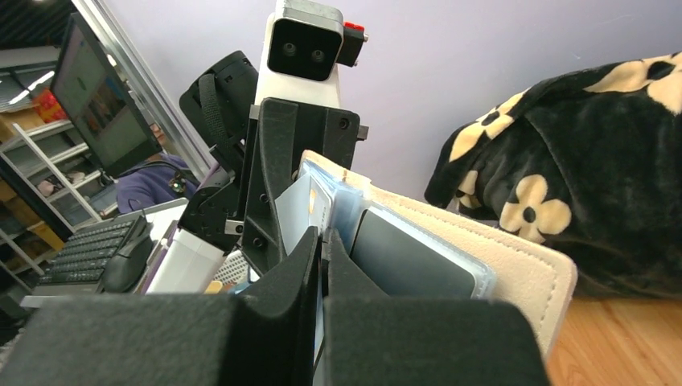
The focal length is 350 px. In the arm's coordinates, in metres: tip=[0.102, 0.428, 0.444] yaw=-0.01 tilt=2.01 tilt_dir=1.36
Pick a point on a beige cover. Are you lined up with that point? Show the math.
Beige cover: pixel (536, 273)
Where the gripper would land if lowered vertically: (323, 236)
Gap right in the image ≈ 0.062 m
Gap up in the image ≈ -0.057 m
Image right, in the arm's axes = (cos(yaw), sin(yaw)) = (cos(-0.01), sin(-0.01)) = (1.000, -0.010)
Image up, in the arm's axes = (-sin(yaw), cos(yaw)) = (0.010, 1.000)
Move = gap right * image right + gap up * image up = 0.062 * (1.000, -0.010) + (-0.057) * (0.010, 1.000) = (0.061, -0.058) m
Goal = tip + move = (0.102, 0.428) + (0.061, -0.058) = (0.163, 0.370) m
Distance to move = sqrt(0.061^2 + (-0.058)^2) = 0.084 m
Lined up (within 0.02 m)? 0.084 >= 0.02, so no
